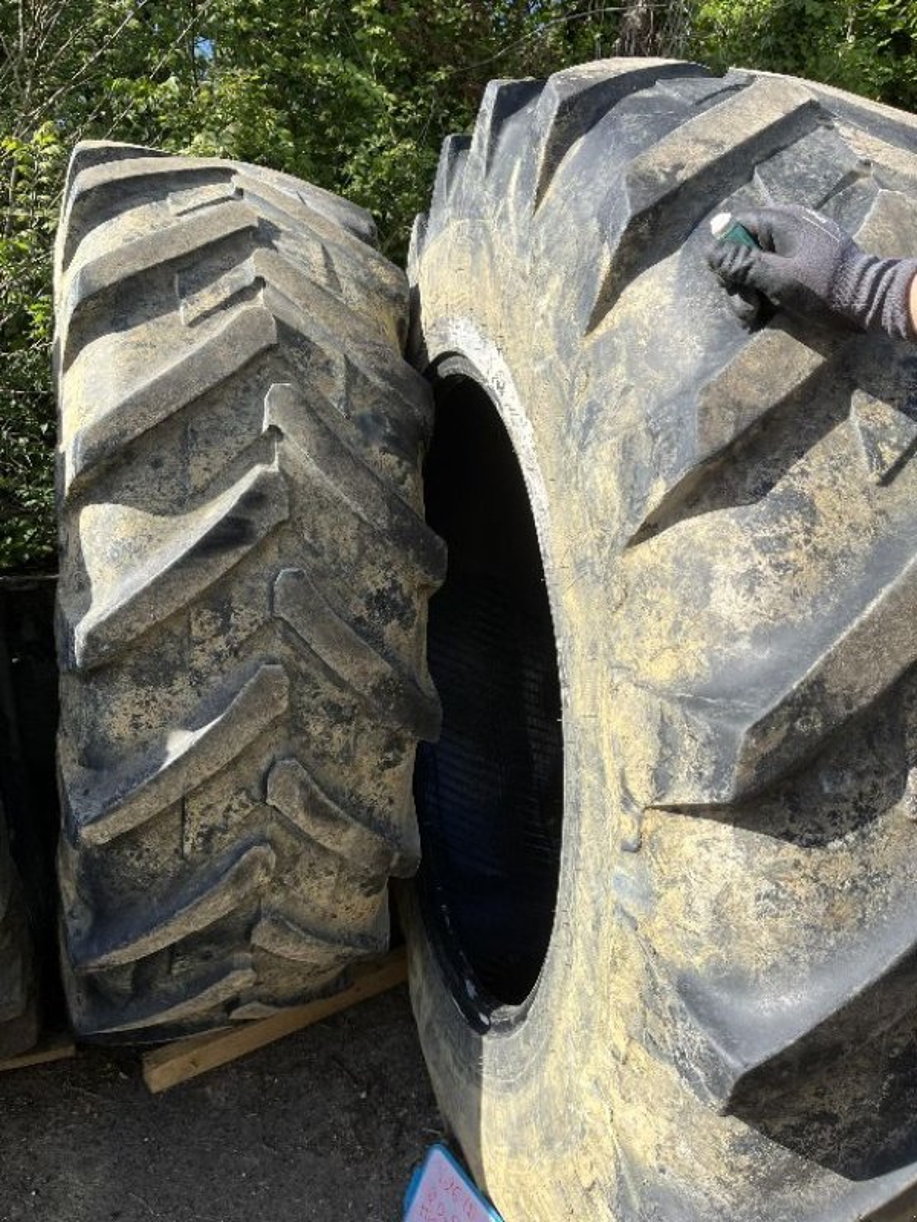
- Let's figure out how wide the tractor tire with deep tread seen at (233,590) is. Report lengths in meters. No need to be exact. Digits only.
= 0.6
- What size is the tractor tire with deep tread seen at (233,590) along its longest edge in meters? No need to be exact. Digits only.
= 1.4
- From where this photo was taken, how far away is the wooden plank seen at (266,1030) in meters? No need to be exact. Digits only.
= 3.7
